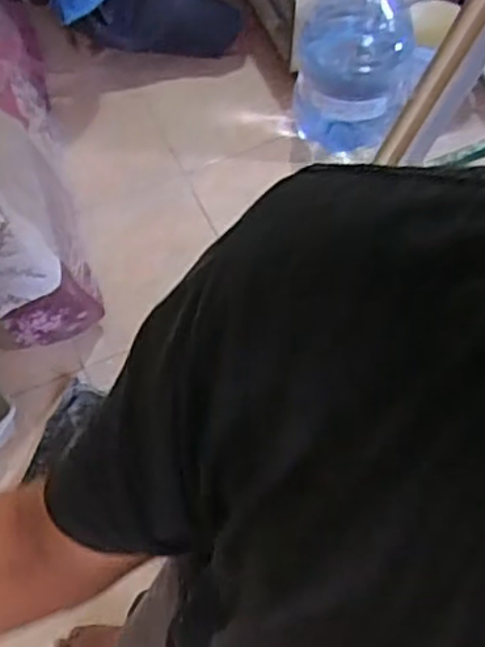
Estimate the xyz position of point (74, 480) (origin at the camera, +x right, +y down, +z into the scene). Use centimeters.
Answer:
(-8.0, 7.5, 36.9)

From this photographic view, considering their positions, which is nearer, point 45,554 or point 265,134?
point 45,554

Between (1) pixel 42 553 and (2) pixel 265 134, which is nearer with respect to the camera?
(1) pixel 42 553

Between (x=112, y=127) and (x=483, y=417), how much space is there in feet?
5.394

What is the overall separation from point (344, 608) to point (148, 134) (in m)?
1.623

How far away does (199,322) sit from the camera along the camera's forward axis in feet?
0.929

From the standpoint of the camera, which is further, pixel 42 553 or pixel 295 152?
pixel 295 152

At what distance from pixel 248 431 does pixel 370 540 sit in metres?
0.052

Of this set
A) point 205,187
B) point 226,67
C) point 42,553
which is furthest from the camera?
point 226,67

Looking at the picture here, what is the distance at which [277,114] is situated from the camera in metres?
1.879

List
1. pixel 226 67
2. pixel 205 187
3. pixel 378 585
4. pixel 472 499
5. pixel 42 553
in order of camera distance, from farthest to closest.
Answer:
pixel 226 67, pixel 205 187, pixel 42 553, pixel 378 585, pixel 472 499

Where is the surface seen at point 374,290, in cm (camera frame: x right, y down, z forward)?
(3.8, -1.0, 23.7)

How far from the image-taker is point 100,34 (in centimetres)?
178.0

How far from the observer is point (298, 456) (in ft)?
0.846

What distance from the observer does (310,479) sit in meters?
0.258

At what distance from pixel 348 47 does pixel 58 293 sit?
75.1cm

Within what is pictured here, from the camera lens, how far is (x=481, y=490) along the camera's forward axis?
0.723 ft

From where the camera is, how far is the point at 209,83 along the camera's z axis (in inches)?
72.62

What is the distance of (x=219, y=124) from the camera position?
1.807 m

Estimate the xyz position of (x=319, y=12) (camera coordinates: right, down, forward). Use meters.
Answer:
(0.151, -0.624, 1.601)

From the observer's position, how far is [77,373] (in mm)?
1550

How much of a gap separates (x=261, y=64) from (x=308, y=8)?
0.571ft

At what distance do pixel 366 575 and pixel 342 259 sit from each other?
9.8cm
